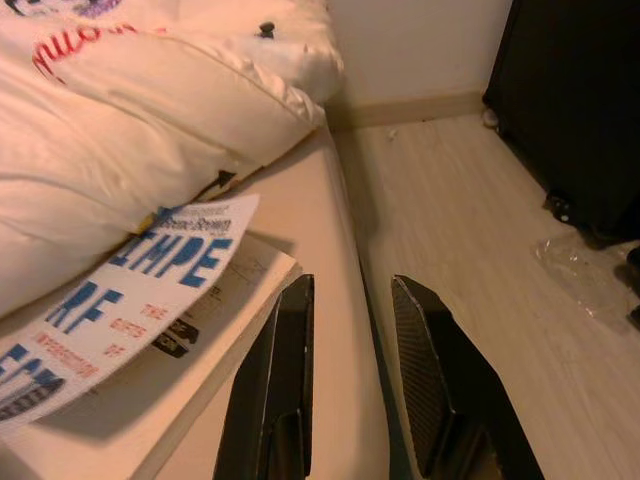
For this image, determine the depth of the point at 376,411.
274 millimetres.
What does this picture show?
It shows a gripper's two dark jaws over the edge of a bed, where a book with a curled printed cover lies beside a pale, rumpled quilt.
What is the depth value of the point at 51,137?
296 millimetres.
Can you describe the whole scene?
A pale quilt with some printed designs and red lettering is bunched up on a bed, next to a book whose cover, printed with big blue letters, is curling up. To the right is a light wood-look floor with a large black object and a piece of clear, crinkled plastic on it. Two dark gripper jaws reach in from the bottom of the view.
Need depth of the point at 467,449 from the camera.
69 millimetres.
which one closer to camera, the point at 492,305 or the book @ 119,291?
The book @ 119,291.
